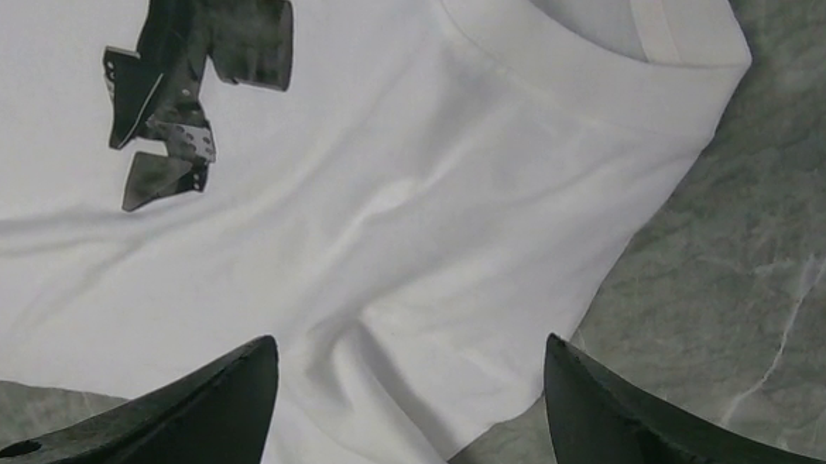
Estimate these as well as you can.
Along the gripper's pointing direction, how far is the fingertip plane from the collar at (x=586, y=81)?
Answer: Approximately 4.3 inches.
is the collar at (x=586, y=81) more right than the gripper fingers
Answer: Yes.
